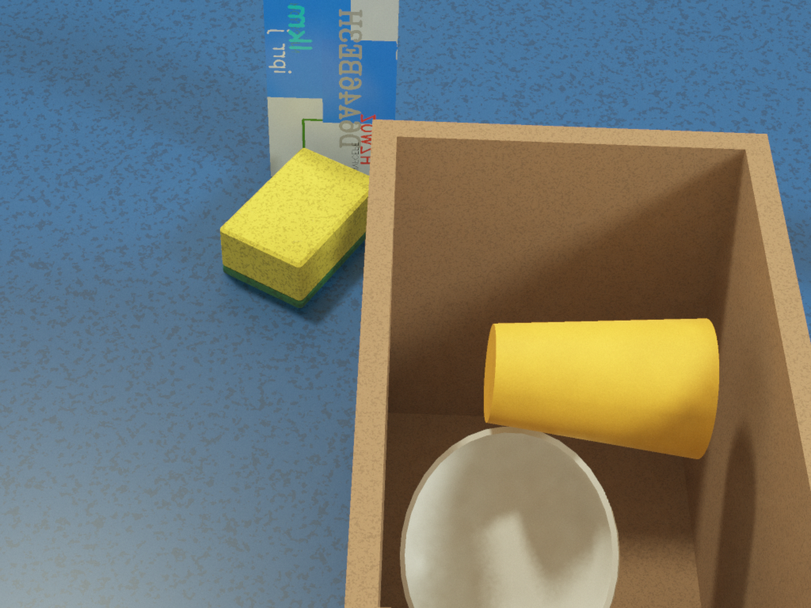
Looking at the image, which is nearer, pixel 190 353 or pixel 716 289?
pixel 716 289

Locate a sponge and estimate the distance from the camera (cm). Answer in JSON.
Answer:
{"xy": [297, 228], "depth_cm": 100.0}

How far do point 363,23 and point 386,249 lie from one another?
30.4 centimetres

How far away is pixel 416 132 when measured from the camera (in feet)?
2.595

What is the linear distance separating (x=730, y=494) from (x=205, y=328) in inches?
14.18

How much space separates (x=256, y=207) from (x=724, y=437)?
1.155 ft

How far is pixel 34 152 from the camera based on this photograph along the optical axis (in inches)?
43.41

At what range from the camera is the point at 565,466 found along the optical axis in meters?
0.755

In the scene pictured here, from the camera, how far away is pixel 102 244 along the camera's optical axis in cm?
104.2

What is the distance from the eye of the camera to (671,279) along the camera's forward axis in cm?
85.8

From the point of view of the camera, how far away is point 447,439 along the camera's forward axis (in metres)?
0.933

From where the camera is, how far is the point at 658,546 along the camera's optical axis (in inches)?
34.83

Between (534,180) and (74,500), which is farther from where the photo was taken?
(74,500)

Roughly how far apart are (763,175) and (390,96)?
33.0cm

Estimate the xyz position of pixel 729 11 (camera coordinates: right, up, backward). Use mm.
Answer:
(255, 231, -1241)

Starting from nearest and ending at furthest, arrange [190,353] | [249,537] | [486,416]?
1. [486,416]
2. [249,537]
3. [190,353]

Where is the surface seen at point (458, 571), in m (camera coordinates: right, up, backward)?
(0.026, -0.134, -0.789)

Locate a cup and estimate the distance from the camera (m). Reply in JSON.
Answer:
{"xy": [607, 381], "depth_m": 0.722}

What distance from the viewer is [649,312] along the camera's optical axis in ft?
2.877
